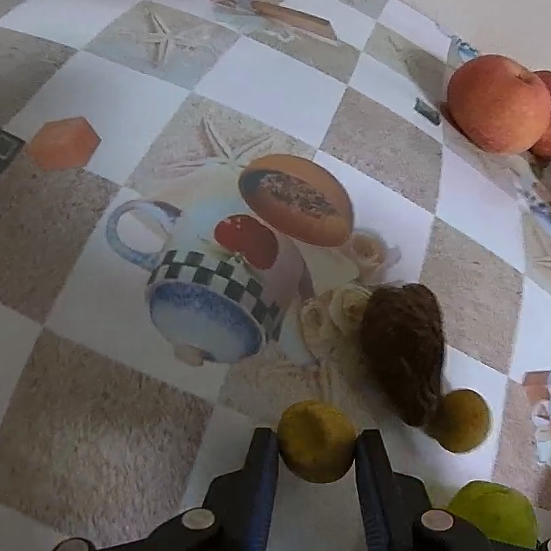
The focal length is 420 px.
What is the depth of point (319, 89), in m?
0.20
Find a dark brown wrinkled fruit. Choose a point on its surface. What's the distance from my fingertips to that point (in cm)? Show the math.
Where the fingertips would meet: at (310, 439), depth ~ 13.1 cm
Dark brown wrinkled fruit: at (404, 322), depth ~ 14.5 cm
Ahead = object depth - fingertip depth = 14.5 - 13.1 = 1.4 cm
Right of the fingertips ~ 3.3 cm
Down from the fingertips ~ -3.7 cm
Total distance = sqrt(ahead**2 + right**2 + down**2) = sqrt(1.4**2 + 3.3**2 + (-3.7)**2) = 5.2 cm
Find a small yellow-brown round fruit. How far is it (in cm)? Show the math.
Pixel: (317, 436)
Edges: (310, 481), (321, 402)
Size in the image = sqrt((321 - 310)**2 + (481 - 402)**2) = 80 px
Real size ~ 2.3 cm
Depth = focal length * real size / size in the image = 420 * 2.3 / 80 = 12.1 cm
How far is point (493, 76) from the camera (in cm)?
20.6
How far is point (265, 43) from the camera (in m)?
0.19
